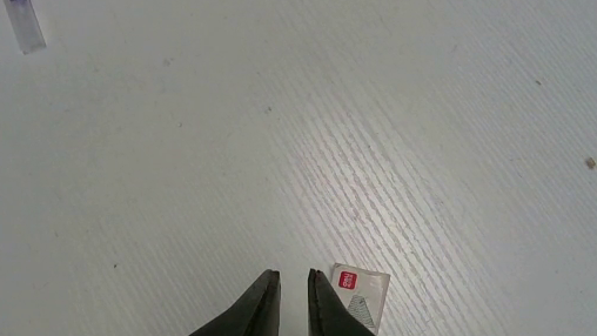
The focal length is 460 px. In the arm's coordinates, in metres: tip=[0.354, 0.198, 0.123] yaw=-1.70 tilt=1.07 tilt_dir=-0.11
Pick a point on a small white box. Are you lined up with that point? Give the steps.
Small white box: pixel (361, 288)
Spot straight below the gripper: (307, 297)
Offset right in the picture ≈ 0.029 m
Offset up in the picture ≈ 0.004 m
Picture right, in the arm's axes = (cos(yaw), sin(yaw)) = (cos(-1.70), sin(-1.70)) = (-0.129, -0.992)
Picture up, in the arm's axes = (-sin(yaw), cos(yaw)) = (0.992, -0.129)
Move = offset right × picture right + offset up × picture up = 0.029 × (-0.129, -0.992) + 0.004 × (0.992, -0.129) = (0.000, -0.029) m
Target = tip + move = (0.354, 0.198) + (0.000, -0.029) = (0.354, 0.169) m
Distance to move = √(0.000² + (-0.029)²) = 0.029 m
Lined up (within 0.02 m)? 0.029 ≥ 0.02, so no
